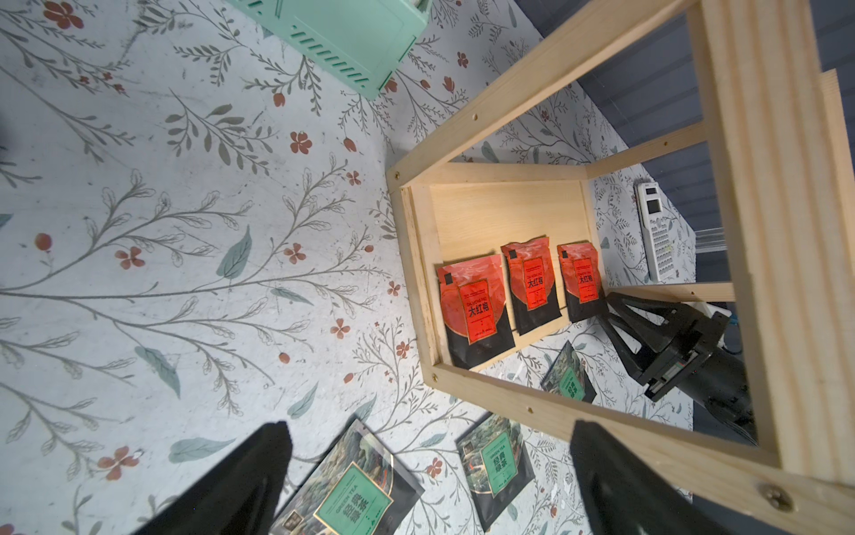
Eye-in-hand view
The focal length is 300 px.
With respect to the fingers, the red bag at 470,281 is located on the right.
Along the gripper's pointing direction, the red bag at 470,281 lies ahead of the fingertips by 7 in.
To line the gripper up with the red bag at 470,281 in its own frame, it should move 2 in right and 2 in down.
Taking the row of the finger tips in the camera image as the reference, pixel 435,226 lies above it.
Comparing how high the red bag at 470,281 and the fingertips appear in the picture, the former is higher.
